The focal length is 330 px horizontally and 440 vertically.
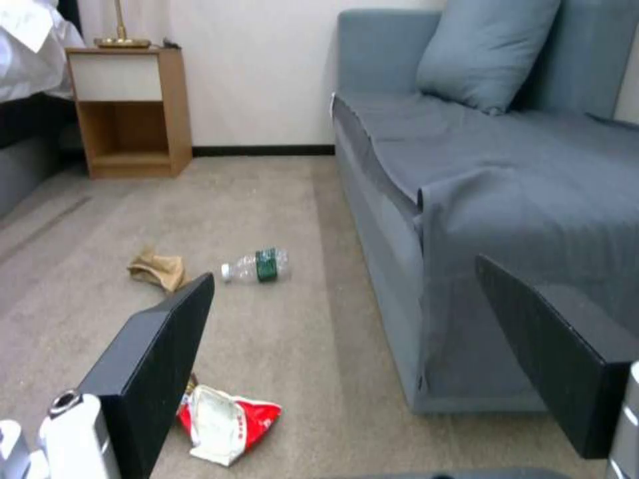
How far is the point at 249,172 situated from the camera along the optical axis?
5.464ft

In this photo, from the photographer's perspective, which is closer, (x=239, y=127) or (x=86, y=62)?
(x=86, y=62)

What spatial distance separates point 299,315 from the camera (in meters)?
0.786

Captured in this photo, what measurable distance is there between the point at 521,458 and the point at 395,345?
0.766 ft

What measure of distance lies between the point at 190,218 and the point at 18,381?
25.99 inches

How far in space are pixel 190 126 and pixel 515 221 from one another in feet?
5.778

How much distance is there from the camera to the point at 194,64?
174.5cm

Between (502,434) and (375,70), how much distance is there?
4.606 feet

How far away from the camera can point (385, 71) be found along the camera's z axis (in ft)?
5.382

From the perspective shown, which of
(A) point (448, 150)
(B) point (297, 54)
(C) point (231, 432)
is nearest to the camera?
(C) point (231, 432)

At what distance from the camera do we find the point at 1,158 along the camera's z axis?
1.211 m

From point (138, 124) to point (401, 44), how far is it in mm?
1430

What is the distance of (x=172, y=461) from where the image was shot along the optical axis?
0.504m

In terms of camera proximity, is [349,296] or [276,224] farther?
[276,224]

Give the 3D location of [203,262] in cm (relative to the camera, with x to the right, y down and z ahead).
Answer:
(-34.6, 5.9, 97.5)

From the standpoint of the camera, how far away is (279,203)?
1338 millimetres

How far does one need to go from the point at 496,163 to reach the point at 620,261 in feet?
0.649

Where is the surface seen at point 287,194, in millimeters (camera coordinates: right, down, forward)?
(-140, -134, 1420)

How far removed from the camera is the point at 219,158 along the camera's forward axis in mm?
1881

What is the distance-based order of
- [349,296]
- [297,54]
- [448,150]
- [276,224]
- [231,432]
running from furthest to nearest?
[297,54] > [276,224] > [349,296] > [448,150] > [231,432]

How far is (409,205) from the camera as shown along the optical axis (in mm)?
506

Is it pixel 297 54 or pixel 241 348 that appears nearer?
pixel 241 348

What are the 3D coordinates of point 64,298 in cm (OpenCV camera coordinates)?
(-64.7, 11.9, 82.6)
